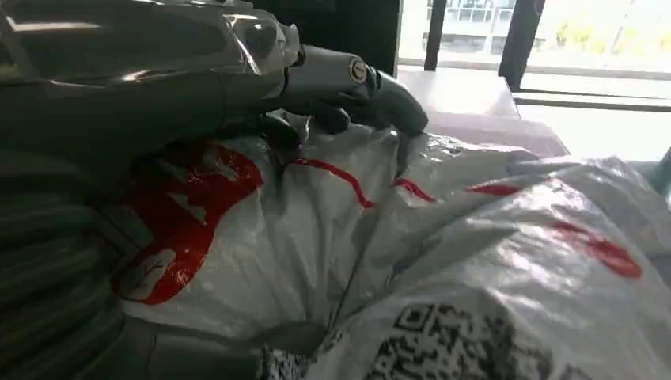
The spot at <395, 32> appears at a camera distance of 10.9 inches.
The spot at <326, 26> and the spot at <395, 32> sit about 2.4 inches from each other.
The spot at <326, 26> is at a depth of 11.5 inches.
